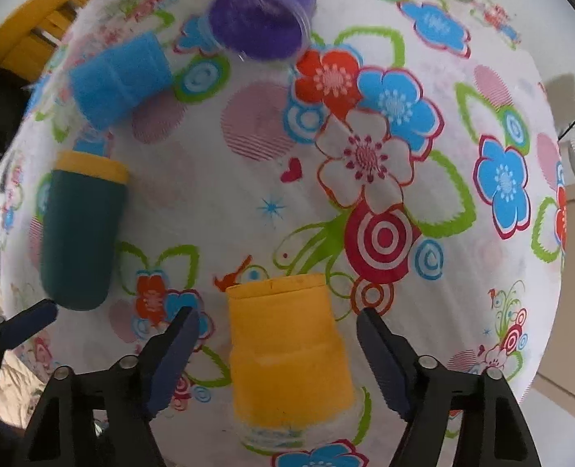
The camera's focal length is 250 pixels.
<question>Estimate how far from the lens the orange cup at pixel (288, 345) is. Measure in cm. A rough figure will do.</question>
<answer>approx. 11cm</answer>
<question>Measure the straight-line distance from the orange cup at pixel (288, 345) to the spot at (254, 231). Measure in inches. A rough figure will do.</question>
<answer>approx. 3in</answer>
